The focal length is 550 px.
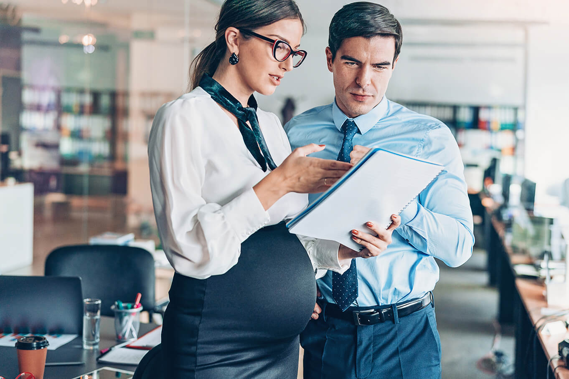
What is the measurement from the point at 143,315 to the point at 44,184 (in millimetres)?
2325

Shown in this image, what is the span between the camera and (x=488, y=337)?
193 inches

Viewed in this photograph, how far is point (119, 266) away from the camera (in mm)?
2846

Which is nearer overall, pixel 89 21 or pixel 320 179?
pixel 320 179

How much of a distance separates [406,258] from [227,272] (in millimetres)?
670

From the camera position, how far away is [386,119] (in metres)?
1.77

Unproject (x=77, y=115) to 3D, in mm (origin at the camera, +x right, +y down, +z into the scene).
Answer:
(-2051, -731, 5469)

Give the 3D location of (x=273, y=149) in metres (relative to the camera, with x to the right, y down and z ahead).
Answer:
(-0.03, -0.11, 1.47)

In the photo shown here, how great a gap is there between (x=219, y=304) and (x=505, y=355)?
12.6 ft

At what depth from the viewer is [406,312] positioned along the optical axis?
163 cm

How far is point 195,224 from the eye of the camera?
3.82 ft

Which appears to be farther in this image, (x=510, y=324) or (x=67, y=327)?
(x=510, y=324)

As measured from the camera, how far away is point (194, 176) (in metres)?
1.19

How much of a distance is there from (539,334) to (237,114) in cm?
184

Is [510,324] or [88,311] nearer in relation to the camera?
[88,311]

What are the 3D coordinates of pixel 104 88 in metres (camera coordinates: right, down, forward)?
(-1.92, -1.08, 5.87)

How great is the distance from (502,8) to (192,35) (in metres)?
4.27

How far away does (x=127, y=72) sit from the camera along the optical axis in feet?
20.5

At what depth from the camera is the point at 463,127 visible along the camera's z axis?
28.9 ft

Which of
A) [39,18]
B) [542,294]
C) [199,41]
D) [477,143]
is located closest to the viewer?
[542,294]

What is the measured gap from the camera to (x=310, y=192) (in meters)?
1.20

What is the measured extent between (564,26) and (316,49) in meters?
3.37

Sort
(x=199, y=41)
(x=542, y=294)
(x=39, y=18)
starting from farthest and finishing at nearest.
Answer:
(x=199, y=41), (x=39, y=18), (x=542, y=294)
